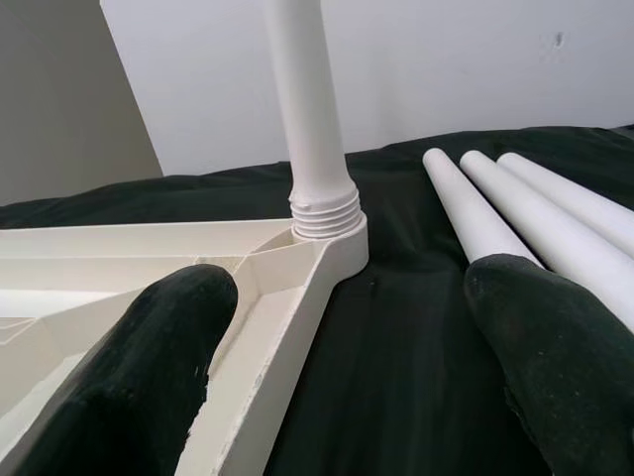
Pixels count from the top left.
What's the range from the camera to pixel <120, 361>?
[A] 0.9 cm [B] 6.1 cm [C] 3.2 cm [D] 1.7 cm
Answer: [B] 6.1 cm
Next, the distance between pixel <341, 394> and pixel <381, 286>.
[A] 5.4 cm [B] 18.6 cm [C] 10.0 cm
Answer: [C] 10.0 cm
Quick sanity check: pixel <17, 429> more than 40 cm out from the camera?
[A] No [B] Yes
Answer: [A] No
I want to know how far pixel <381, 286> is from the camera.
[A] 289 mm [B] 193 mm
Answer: [A] 289 mm
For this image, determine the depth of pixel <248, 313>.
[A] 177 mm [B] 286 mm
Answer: [B] 286 mm
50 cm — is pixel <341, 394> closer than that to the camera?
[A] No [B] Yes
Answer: [B] Yes
